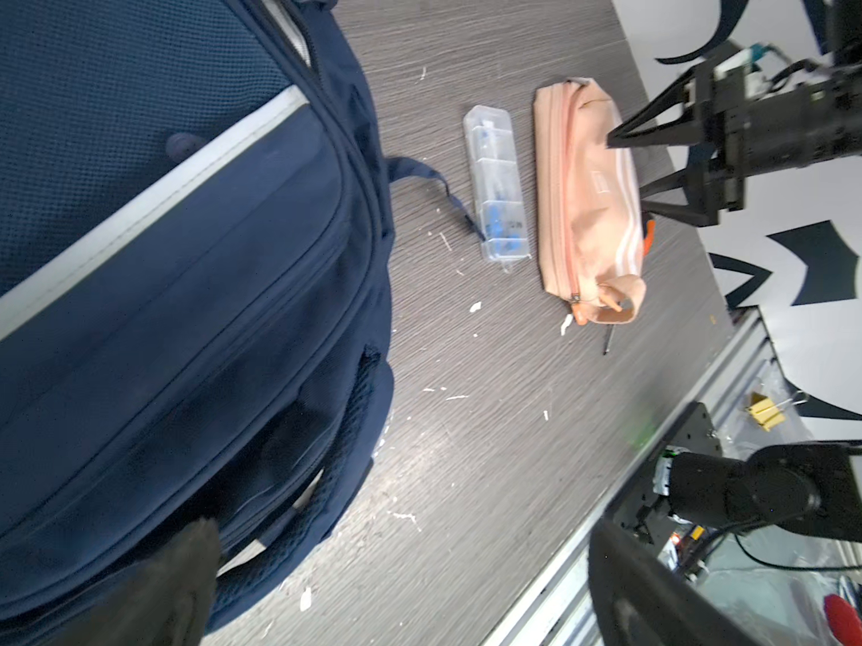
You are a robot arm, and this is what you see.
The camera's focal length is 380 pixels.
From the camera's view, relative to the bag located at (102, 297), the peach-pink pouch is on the right.
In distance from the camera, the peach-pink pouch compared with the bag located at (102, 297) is farther.
